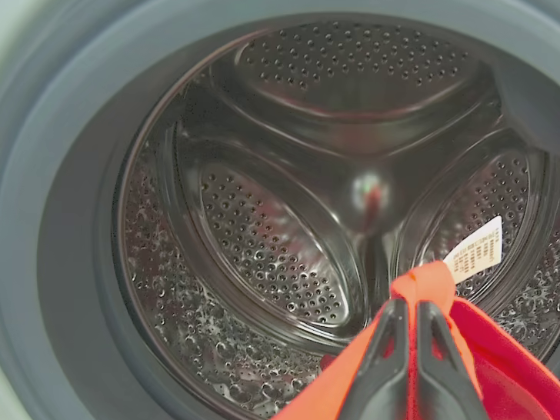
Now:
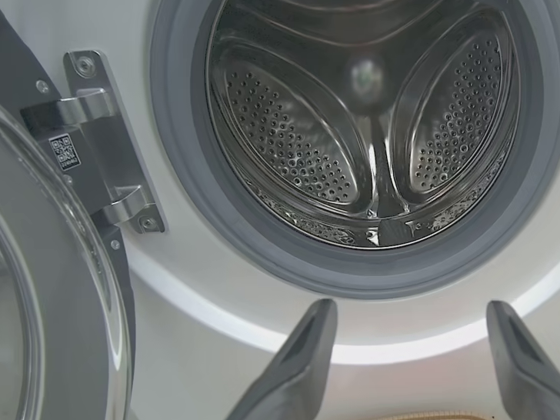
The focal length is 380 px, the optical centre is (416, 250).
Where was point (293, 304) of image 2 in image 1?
out of view
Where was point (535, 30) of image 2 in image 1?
out of view
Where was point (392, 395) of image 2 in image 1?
out of view
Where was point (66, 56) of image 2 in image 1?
out of view
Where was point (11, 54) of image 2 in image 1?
out of view
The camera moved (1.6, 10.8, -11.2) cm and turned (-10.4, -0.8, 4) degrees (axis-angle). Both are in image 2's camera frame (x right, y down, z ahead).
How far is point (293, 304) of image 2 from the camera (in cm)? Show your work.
Same point in image 1: out of view, so can't triangulate
Depth ≈ 37.6 cm
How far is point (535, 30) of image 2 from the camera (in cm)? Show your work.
Same point in image 1: out of view, so can't triangulate
Depth ≈ 26.5 cm
